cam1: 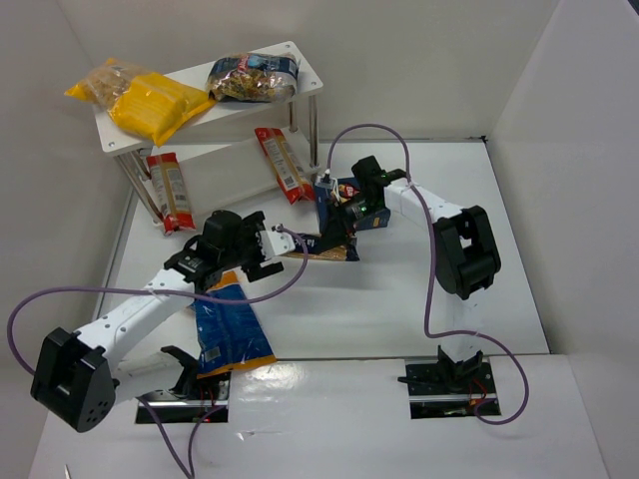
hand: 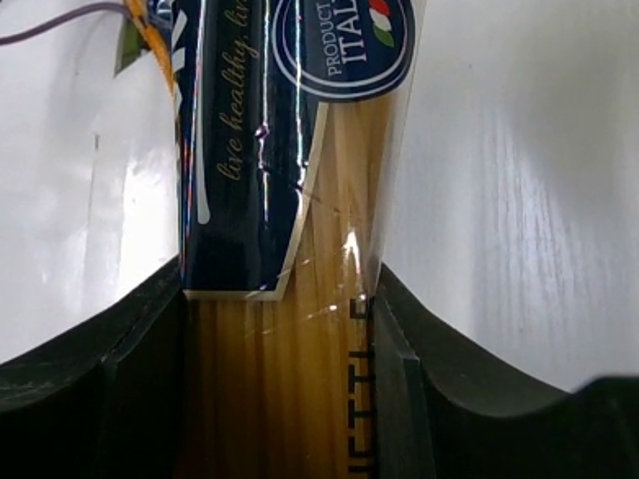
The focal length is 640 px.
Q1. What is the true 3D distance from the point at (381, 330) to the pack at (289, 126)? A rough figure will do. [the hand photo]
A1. I'd say 4 cm.

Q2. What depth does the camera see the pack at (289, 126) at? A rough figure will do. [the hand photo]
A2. That's 12 cm.

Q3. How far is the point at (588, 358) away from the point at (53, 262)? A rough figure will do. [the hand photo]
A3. It comes to 46 cm.

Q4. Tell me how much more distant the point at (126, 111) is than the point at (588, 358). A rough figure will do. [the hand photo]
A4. About 26 cm.

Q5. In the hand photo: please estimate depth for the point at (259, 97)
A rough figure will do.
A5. It's about 12 cm away.

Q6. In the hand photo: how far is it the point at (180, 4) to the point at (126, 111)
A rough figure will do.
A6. Around 40 cm, point to point.

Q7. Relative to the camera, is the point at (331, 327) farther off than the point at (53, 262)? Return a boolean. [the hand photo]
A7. False

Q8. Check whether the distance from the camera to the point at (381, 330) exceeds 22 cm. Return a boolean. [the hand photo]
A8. False

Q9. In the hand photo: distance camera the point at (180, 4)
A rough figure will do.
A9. 12 cm, roughly.

